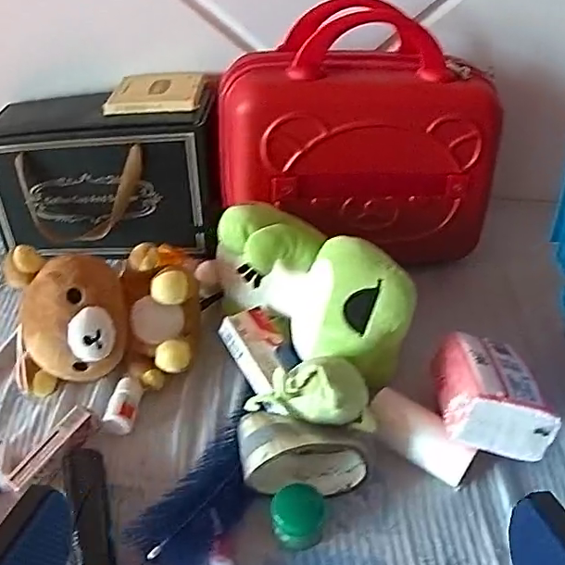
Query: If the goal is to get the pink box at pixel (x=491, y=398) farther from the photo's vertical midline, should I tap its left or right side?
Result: left
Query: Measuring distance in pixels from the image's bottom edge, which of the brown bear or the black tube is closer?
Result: the black tube
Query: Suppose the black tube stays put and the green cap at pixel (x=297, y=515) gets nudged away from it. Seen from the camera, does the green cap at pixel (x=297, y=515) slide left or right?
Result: right
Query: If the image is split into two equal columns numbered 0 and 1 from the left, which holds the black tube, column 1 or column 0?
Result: column 0
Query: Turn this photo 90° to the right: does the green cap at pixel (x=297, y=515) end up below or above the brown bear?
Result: below
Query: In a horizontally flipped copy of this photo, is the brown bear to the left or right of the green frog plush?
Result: right
